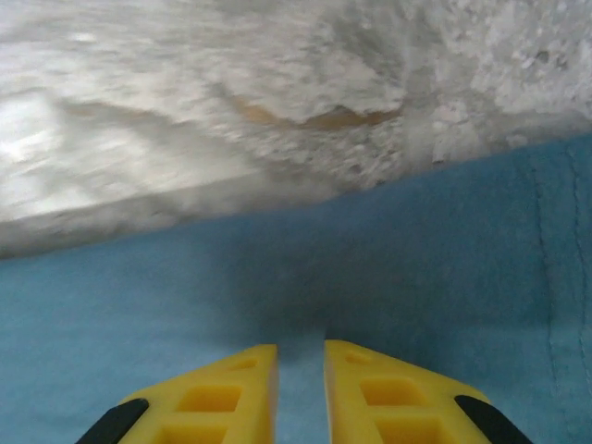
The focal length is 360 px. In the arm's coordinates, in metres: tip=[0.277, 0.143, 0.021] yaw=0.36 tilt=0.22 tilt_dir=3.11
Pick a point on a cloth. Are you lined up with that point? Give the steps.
Cloth: pixel (453, 270)
Going straight down, the gripper lands at: (303, 352)
Offset right in the picture: about 0.035 m
Offset up in the picture: about 0.025 m
Picture right, in the arm's axes = (cos(yaw), sin(yaw)) = (cos(0.36), sin(0.36)) = (0.936, 0.352)
Picture up, in the arm's axes = (-sin(yaw), cos(yaw)) = (-0.352, 0.936)
Move = offset right * picture right + offset up * picture up = 0.035 * (0.936, 0.352) + 0.025 * (-0.352, 0.936) = (0.024, 0.036) m
Goal = tip + move = (0.277, 0.143) + (0.024, 0.036) = (0.301, 0.179) m
Length of the move = sqrt(0.024^2 + 0.036^2) = 0.043 m
Lined up (within 0.02 m)? 0.043 >= 0.02, so no
